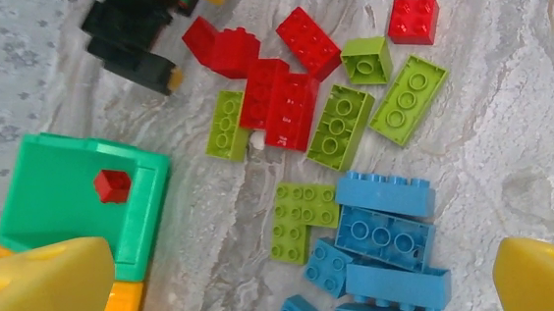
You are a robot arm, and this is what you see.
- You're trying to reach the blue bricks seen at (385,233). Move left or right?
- Right.
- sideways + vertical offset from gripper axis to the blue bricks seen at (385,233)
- 2.3 inches to the right, then 4.7 inches down.
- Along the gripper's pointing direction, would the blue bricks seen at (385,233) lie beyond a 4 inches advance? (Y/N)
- Y
